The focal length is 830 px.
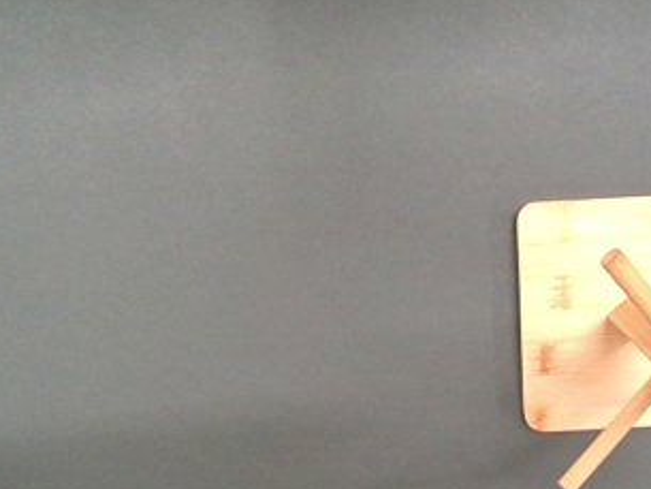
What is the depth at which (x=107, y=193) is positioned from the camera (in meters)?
0.60

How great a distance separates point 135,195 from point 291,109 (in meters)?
0.12

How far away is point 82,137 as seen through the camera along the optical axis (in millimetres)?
597

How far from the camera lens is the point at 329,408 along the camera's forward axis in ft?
1.93

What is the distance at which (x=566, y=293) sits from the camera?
0.54 metres

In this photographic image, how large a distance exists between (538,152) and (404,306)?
0.455 feet

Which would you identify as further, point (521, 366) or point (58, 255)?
point (58, 255)

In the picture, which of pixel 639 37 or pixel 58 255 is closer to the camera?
pixel 639 37

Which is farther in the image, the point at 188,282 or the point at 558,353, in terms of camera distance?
the point at 188,282

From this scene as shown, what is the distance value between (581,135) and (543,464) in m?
0.23

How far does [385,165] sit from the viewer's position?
0.57m

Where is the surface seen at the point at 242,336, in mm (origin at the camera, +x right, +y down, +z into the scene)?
(-58, 66, 592)

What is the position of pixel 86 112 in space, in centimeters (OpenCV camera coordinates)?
(-15.9, -8.7, 59.5)

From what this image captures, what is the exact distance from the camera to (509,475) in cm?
57.3

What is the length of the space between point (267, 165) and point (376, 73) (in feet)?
0.31

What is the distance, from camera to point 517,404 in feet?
1.86

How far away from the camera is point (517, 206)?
0.56m

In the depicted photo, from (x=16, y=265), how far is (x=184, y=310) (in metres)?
0.12

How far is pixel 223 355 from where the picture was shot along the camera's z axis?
596mm

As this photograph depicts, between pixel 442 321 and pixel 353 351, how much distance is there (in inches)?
2.63

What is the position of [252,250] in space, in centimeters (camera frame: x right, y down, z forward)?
(-4.9, 0.6, 58.6)
